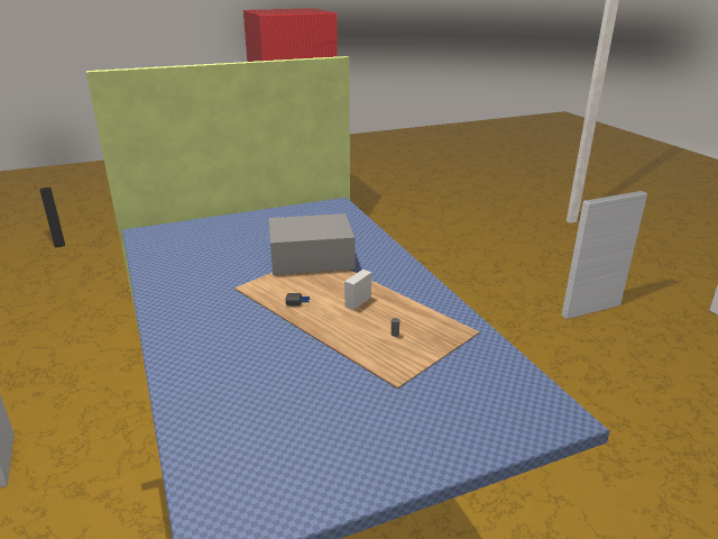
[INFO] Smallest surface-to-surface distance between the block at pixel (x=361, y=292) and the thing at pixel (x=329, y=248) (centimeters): 11.3 centimeters
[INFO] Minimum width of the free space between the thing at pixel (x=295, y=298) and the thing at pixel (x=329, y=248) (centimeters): 11.0 centimeters
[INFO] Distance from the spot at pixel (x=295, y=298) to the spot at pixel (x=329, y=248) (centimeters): 16.7 centimeters
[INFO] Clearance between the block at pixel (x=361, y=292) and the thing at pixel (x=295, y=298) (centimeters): 7.3 centimeters
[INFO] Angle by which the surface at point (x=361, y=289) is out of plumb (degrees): 0°
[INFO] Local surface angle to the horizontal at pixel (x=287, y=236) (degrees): 1°
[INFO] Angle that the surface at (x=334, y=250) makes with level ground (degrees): 90°
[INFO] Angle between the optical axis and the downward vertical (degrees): 62°
